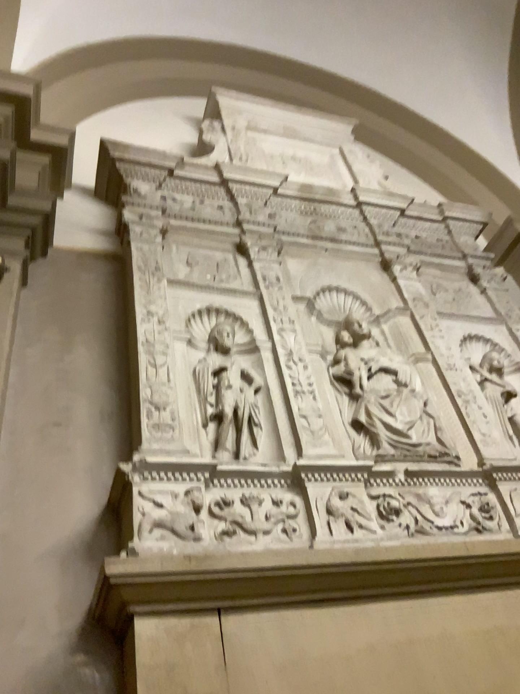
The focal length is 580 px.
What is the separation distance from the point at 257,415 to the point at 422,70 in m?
3.27

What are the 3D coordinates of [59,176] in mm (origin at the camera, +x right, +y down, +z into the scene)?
(-938, -787, 2717)

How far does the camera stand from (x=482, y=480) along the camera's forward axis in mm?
2213

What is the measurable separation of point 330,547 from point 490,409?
1186mm

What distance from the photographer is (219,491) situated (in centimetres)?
183

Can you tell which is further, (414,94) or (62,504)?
(414,94)

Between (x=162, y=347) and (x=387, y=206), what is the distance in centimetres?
185

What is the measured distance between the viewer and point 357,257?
3.07 m

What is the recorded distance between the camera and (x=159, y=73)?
3.85 m

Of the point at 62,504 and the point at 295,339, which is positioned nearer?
the point at 62,504

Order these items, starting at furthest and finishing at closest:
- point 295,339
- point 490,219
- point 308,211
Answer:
point 490,219 > point 308,211 > point 295,339

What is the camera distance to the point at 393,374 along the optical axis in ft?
8.17

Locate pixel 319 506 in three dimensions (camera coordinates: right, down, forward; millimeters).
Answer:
(191, 525, 1896)

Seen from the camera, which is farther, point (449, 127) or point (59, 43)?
point (449, 127)

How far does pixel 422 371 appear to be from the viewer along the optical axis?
2.59m

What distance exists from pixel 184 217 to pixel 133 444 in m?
1.21

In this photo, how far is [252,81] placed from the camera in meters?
4.25

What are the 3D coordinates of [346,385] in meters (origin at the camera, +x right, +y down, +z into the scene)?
(0.35, 0.16, 2.39)

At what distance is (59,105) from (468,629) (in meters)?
3.17

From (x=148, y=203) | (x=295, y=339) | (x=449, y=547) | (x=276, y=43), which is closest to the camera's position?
(x=449, y=547)

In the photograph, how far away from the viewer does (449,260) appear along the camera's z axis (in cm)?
333

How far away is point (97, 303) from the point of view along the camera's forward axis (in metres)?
2.49

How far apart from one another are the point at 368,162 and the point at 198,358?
6.78 ft
